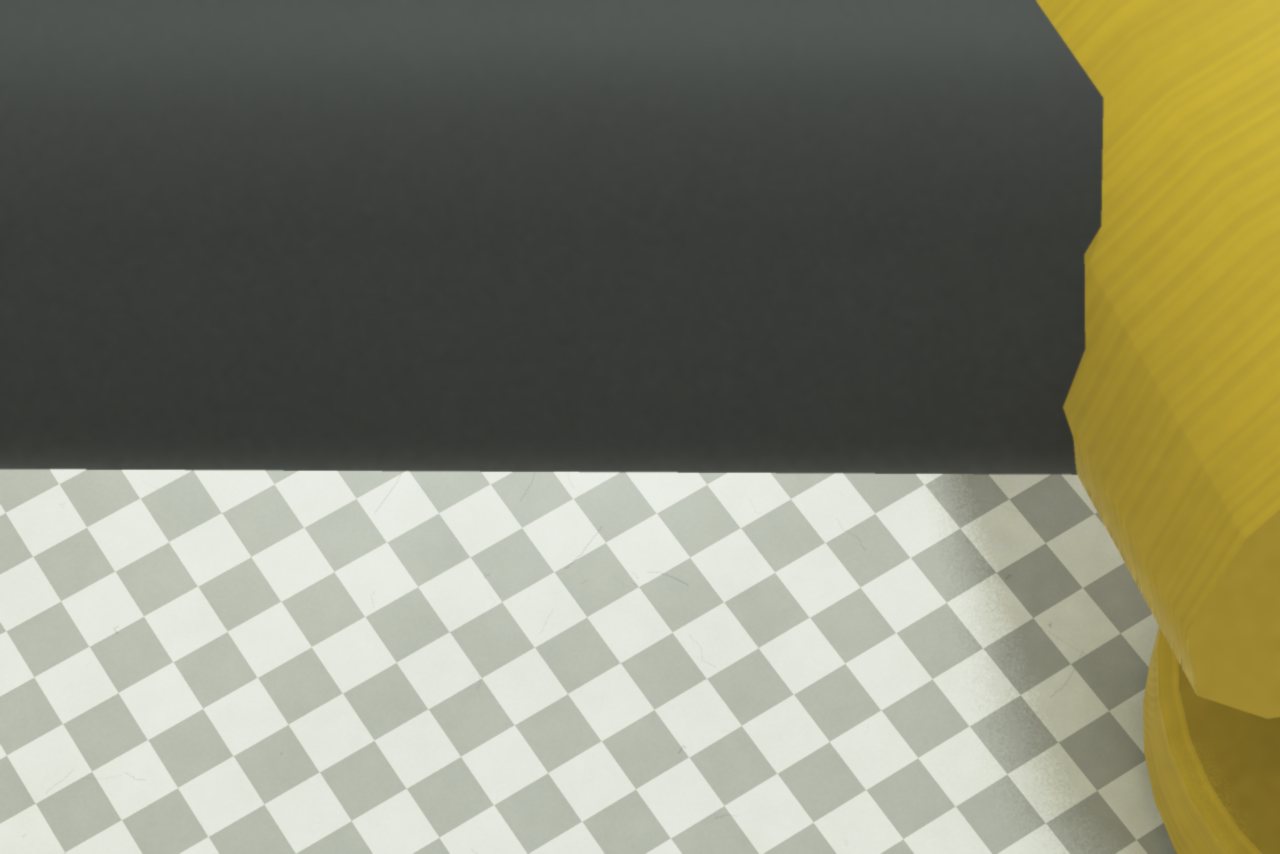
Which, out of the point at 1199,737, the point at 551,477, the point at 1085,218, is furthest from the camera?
the point at 551,477

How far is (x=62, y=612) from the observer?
2.393 ft

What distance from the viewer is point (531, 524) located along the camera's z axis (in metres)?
0.739

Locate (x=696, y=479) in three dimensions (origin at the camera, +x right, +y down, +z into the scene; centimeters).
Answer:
(1.4, 1.3, 74.5)

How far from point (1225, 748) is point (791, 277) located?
0.257 m

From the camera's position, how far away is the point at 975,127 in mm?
444

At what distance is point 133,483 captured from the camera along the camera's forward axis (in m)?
0.747

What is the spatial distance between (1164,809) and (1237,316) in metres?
0.288

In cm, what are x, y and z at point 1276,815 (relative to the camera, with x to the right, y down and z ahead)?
(13.5, 8.3, 65.8)

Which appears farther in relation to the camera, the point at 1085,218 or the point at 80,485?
the point at 80,485

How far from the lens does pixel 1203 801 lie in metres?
0.663

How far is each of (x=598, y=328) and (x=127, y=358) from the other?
0.243ft

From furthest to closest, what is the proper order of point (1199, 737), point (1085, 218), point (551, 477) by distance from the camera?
point (551, 477) > point (1199, 737) > point (1085, 218)

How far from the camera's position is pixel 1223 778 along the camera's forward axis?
0.663m

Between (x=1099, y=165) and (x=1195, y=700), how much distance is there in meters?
0.258

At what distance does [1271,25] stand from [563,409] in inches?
4.70

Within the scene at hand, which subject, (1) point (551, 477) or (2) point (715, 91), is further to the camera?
(1) point (551, 477)

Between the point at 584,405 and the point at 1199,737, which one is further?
the point at 1199,737

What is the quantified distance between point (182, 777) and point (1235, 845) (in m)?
0.236

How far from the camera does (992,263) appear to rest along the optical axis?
0.444m

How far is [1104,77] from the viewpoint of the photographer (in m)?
0.441

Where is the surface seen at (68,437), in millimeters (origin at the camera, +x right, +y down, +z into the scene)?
(-90, 2, 488)

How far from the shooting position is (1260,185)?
16.60 inches
